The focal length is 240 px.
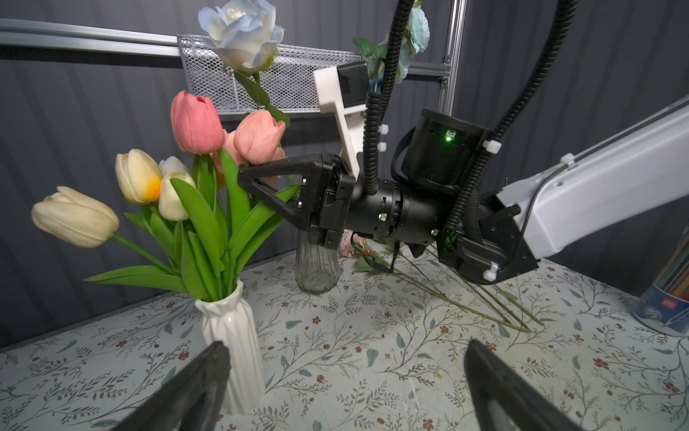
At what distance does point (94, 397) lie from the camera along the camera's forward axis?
352 millimetres

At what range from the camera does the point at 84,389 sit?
361 millimetres

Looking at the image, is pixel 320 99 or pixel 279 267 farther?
pixel 279 267

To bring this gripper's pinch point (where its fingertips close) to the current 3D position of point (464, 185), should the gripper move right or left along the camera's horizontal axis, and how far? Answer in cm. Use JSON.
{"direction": "right", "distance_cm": 10.3}

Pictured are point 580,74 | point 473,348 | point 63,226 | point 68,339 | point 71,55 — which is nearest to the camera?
point 473,348

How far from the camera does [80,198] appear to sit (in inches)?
6.99

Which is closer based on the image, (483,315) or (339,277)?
(483,315)

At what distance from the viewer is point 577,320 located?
1.516 feet

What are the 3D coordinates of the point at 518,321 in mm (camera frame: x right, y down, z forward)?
(333, 191, 461)

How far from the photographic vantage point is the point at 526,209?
21.0 centimetres

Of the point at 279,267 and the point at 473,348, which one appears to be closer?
the point at 473,348

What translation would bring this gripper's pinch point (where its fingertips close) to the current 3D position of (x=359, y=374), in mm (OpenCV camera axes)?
(23, 183, 282)

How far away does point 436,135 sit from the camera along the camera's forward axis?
198mm

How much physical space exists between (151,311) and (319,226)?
50.5cm

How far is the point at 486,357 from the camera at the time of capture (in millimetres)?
82

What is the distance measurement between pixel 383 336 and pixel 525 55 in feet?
2.50

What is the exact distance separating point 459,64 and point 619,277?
0.70 meters

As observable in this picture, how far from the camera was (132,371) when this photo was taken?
384mm

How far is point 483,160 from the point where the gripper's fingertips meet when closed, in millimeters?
178

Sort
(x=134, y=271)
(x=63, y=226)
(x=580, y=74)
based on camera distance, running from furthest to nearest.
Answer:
(x=580, y=74) → (x=134, y=271) → (x=63, y=226)

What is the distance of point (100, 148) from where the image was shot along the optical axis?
0.43m

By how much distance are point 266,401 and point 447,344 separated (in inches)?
12.04

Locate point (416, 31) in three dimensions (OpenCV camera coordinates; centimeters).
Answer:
(13.0, -30.9, 43.2)

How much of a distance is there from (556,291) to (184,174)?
0.72 metres

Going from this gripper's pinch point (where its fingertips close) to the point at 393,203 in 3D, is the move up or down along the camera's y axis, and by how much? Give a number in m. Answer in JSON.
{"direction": "up", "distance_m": 0.061}

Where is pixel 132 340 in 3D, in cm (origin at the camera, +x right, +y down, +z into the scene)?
(-38.4, 21.2, 43.4)

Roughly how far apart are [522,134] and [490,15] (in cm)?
33.4
